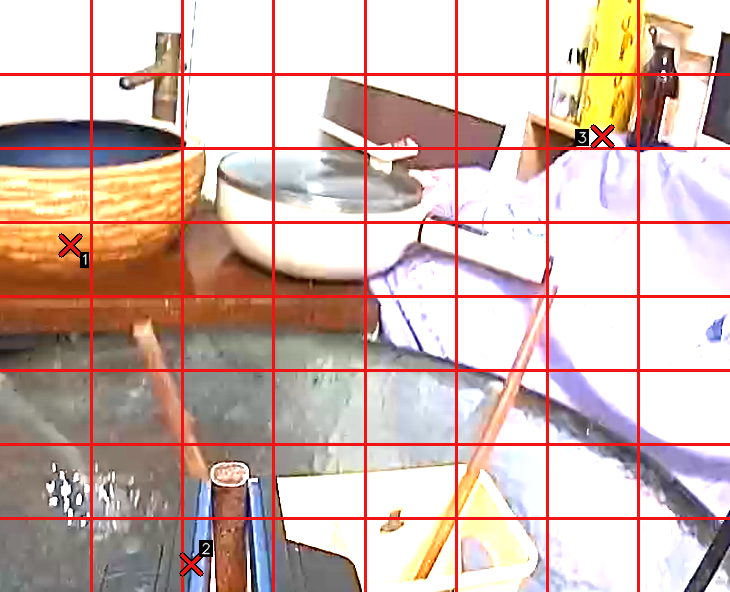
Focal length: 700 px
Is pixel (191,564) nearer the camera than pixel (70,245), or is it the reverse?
From the camera's viewpoint, the closer of pixel (191,564) and pixel (70,245) is pixel (191,564).
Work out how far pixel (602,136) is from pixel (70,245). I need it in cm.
The distance separating pixel (602,136) and pixel (70,245) is roughly 92.2 cm.
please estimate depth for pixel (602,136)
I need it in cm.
In camera coordinates, pixel (602,136) has a depth of 119.9 cm.
